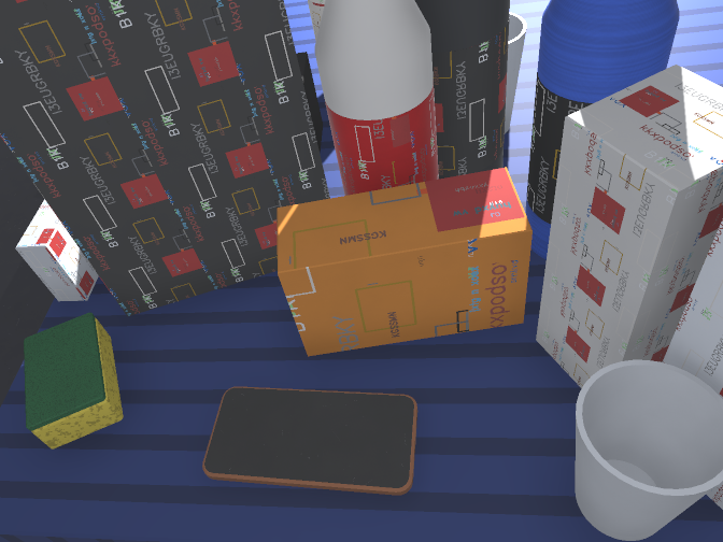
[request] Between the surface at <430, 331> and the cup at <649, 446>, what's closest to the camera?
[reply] the cup at <649, 446>
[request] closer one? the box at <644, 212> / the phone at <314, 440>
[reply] the box
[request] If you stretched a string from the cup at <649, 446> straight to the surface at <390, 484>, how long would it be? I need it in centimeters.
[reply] 15.3 centimetres
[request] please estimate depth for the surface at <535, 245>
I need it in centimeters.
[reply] 49.8 centimetres
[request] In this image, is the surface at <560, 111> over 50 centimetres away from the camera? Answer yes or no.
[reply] no
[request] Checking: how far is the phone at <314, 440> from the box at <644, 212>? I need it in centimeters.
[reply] 24.8 centimetres
